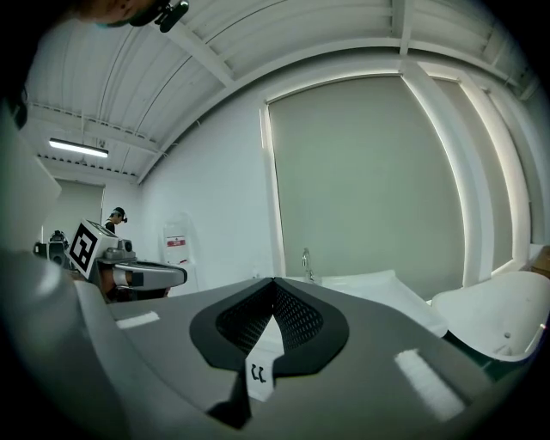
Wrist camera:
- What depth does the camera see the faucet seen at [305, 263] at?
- 63 cm.
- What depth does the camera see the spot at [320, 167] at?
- 94 cm.
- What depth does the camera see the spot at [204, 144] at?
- 133 cm.
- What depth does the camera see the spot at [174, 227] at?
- 120 cm.
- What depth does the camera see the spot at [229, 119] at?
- 118 cm.
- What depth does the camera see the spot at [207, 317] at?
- 5 cm.
